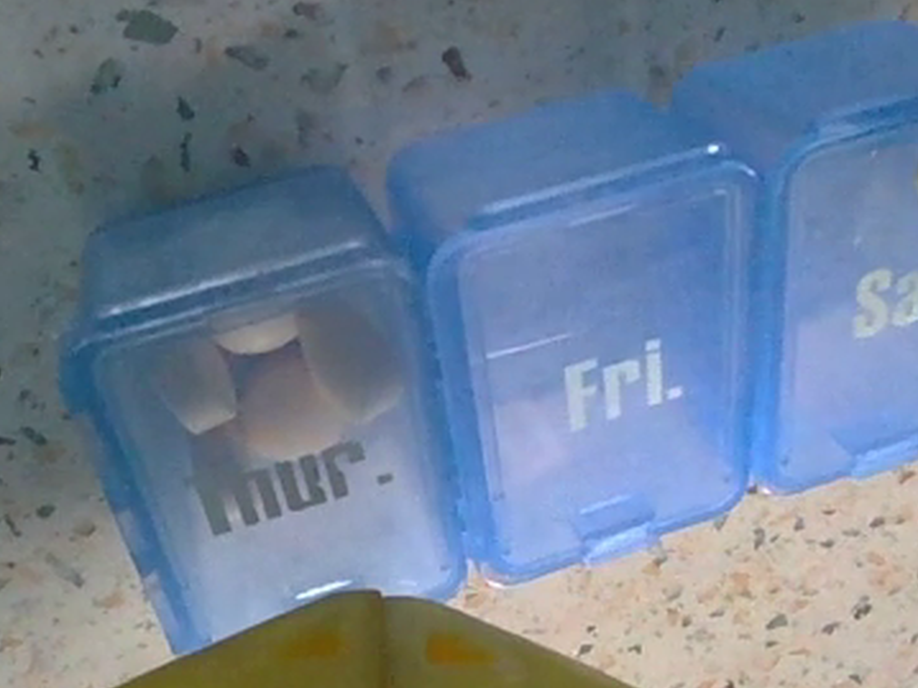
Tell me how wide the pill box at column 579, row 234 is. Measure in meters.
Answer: 0.027 m
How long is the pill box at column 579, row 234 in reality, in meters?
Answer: 0.043 m
